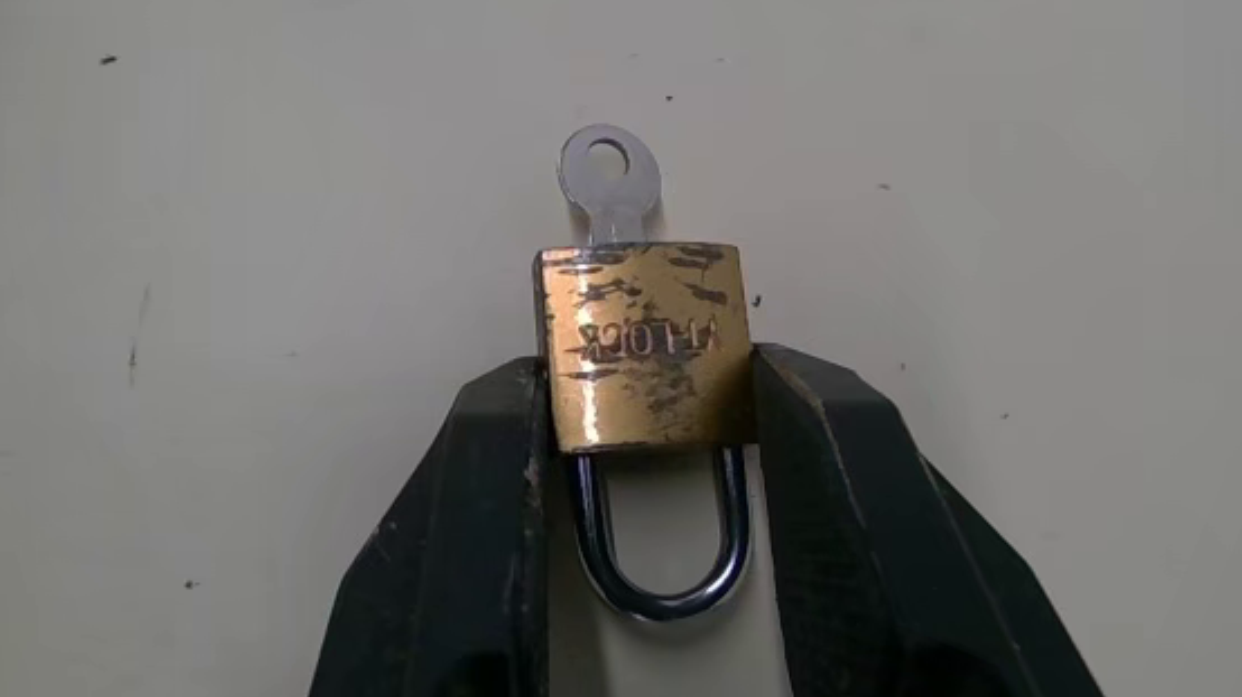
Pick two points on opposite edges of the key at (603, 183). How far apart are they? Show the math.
Real size ~ 1.3 cm
Edges: (561, 187), (660, 180)
Size in the image = sqrt((660 - 561)**2 + (187 - 180)**2) = 99 px
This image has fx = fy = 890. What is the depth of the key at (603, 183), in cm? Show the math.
Depth = focal length * real size / size in the image = 890 * 1.3 / 99 = 11.7 cm
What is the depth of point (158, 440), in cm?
10.0
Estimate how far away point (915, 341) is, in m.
0.113
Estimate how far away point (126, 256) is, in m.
0.106
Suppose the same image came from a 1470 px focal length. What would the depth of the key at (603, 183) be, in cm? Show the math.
Depth = focal length * real size / size in the image = 1470 * 1.3 / 99 = 19.3 cm
